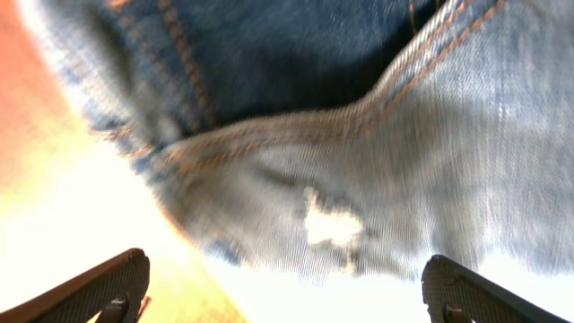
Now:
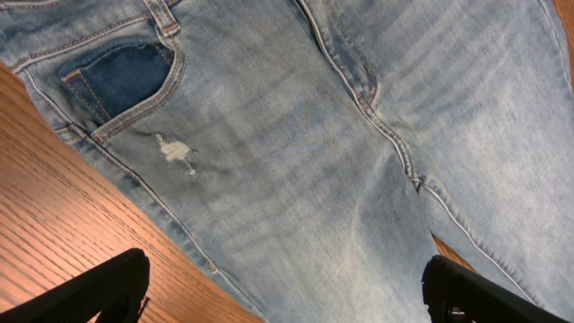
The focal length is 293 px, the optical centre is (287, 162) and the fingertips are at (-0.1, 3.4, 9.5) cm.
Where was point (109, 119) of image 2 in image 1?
[211, 127]
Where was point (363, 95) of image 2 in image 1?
out of view
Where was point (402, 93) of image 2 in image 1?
out of view
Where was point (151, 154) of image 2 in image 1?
[280, 220]
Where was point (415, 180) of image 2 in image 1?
out of view
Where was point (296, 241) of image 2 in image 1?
out of view
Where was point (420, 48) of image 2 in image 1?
out of view
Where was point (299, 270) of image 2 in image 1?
out of view
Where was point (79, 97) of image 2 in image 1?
[150, 59]
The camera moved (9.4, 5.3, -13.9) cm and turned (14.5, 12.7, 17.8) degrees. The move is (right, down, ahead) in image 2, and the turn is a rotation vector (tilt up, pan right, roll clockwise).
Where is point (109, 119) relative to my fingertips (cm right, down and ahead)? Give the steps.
Same point in image 1: (211, 127)
Lens distortion: small
Without the rotation = (211, 127) rotated by (-14.5, -12.7, -17.8) degrees = (139, 239)
Disparity in y = 239 - 119 = 120 px
Pixels from centre = 239 - 162 = 77 px
Depth = (focal length × move down - pixels from centre × move ahead) / disparity = (293 × 5.3 - 77 × (-13.9)) / 120 = (1552.9 - (-1070.3)) / 120 = 2623.2 / 120 = 21.9 cm
Right of the camera ≈ -13.5 cm
Down from the camera ≈ -3.2 cm
From the fingertips = (right, down, depth) - fingertips = (-13.5, -3.2, 21.9) - (-0.1, 3.4, 9.5) = (-13.4, -6.6, 12.4) cm
If I closed now, would that point be between the fingertips? no
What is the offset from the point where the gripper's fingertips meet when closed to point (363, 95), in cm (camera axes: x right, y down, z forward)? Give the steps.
Same point in image 1: out of view, so can't triangulate
Estimated depth ≈ 26.7 cm
Right of the camera = (x - centre x) × depth / focal length = (363 - 287) × 26.7 / 293 = 6.9 cm
Down from the camera = (y - centre y) × depth / focal length = (95 - 162) × 26.7 / 293 = -6.1 cm
From the fingertips = (right, down, depth) - fingertips = (6.9, -6.1, 26.7) - (-0.1, 3.4, 9.5) = (7.0, -9.5, 17.2) cm
If I closed now, would that point be between the fingertips? no
